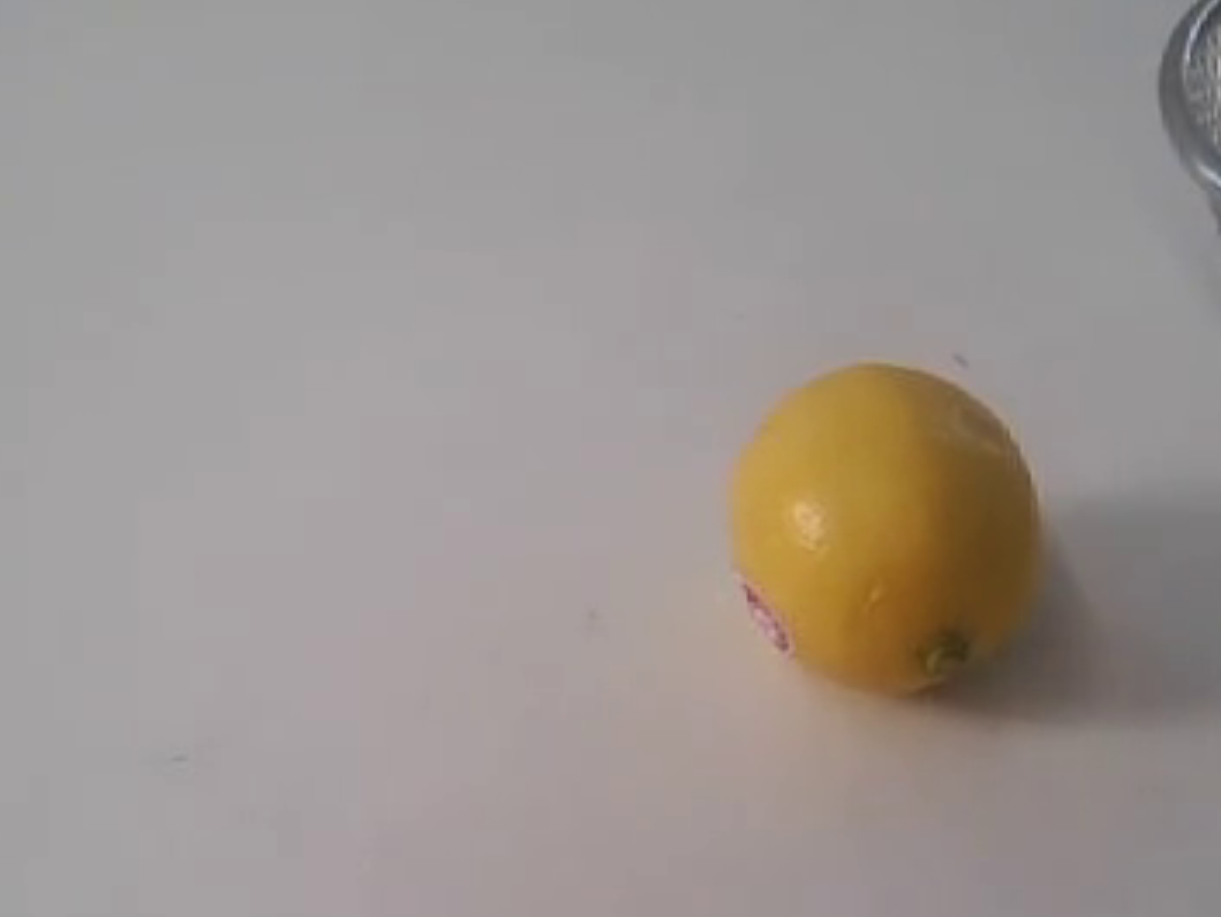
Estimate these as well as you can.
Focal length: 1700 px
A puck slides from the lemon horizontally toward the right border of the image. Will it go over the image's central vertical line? No.
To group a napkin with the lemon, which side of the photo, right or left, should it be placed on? Right.
